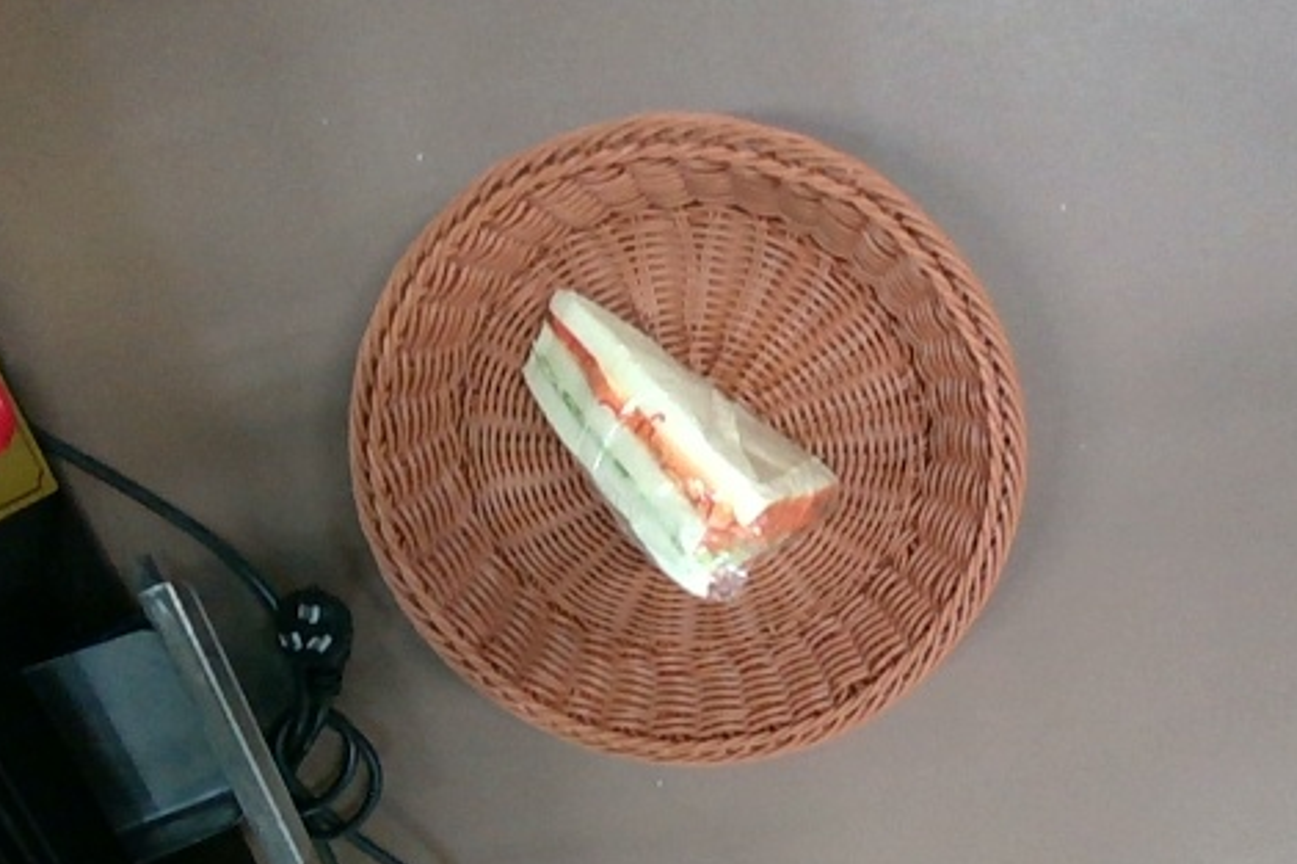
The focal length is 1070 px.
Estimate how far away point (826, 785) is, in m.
0.58
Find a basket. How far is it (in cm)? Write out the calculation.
Position in the image: (859, 305)
Edge pixels: (450, 203), (922, 675)
Apparent size = √((922 - 450)² + (675 - 203)²) = 668 px
Physical size ≈ 28.6 cm
Depth = focal length × physical size / apparent size = 1070 × 28.6 / 668 = 45.8 cm
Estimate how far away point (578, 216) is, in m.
0.45
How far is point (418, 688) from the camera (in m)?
0.55
